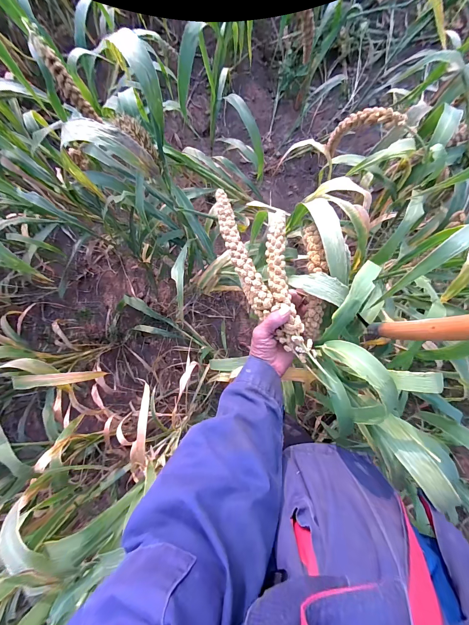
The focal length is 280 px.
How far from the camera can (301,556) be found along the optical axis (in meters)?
0.291

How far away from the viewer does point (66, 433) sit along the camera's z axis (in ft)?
1.999

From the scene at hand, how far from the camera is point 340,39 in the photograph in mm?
1235

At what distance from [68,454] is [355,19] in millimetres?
1945

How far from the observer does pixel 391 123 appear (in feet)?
1.523

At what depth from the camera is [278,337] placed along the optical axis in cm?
42.7

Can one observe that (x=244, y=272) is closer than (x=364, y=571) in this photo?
No

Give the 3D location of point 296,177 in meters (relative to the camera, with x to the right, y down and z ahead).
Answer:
(0.281, -0.611, 1.255)

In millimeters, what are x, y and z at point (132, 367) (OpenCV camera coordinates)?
(-438, 238, 1193)

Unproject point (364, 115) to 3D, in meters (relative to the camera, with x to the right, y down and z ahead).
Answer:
(0.224, -0.338, 0.477)

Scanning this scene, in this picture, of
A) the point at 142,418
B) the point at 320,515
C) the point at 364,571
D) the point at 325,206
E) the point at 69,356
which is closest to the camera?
the point at 364,571

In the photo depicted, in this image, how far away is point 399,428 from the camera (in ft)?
1.224

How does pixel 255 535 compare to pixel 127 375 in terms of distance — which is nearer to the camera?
pixel 255 535

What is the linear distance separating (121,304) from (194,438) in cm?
94.6

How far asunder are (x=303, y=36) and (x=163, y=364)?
58.59 inches

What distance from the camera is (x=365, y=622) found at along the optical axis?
0.538 feet

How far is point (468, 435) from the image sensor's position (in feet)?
1.510

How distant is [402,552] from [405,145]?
64.4 cm

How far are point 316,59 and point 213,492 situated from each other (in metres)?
1.563

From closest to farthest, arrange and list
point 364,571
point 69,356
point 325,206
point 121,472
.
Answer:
point 364,571 → point 325,206 → point 121,472 → point 69,356

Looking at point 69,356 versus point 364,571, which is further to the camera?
point 69,356

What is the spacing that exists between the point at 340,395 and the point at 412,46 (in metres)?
1.566

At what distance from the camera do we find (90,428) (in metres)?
1.196
